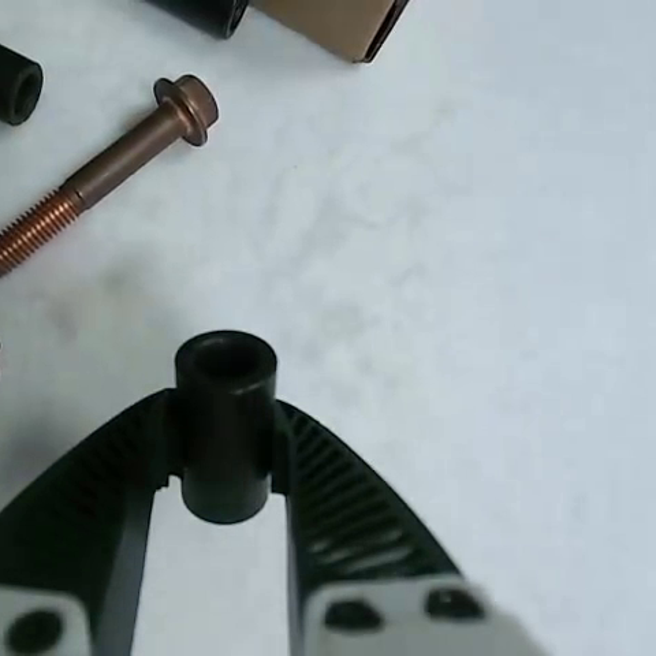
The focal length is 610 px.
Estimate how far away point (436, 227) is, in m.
0.188
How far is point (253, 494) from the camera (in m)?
0.131
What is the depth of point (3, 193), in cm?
16.8
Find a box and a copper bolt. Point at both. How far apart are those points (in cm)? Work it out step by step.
Box: pixel (351, 28), depth ≈ 18.3 cm
Copper bolt: pixel (185, 115), depth ≈ 16.9 cm
Offset in the image plane ≈ 5.7 cm
Depth offset = 18.3 - 16.9 = 1.4 cm
Total distance = √(offset in the image plane² + depth offset²) = √(5.7² + 1.4²) = 5.9 cm
